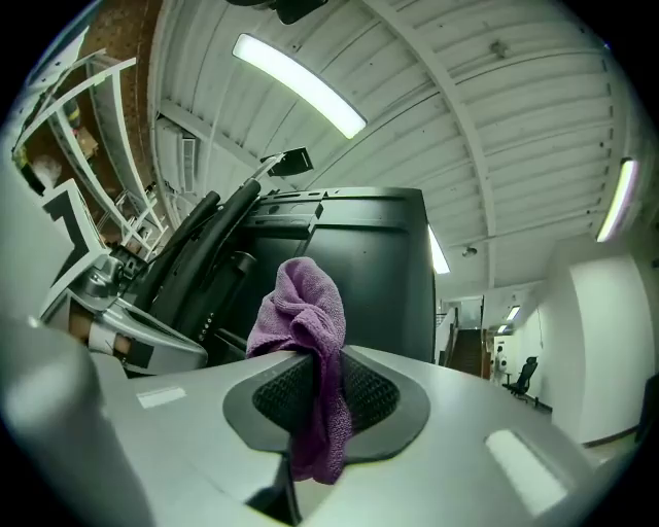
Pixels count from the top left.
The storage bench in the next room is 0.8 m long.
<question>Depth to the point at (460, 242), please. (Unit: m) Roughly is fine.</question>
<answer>1.99 m</answer>
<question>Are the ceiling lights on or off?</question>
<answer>on</answer>
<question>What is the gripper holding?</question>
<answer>a purple cloth</answer>
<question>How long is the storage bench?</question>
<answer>0.8 m</answer>
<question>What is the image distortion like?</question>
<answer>strong fisheye distortion with dark corners</answer>
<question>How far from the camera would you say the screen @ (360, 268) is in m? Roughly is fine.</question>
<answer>0.31 m</answer>
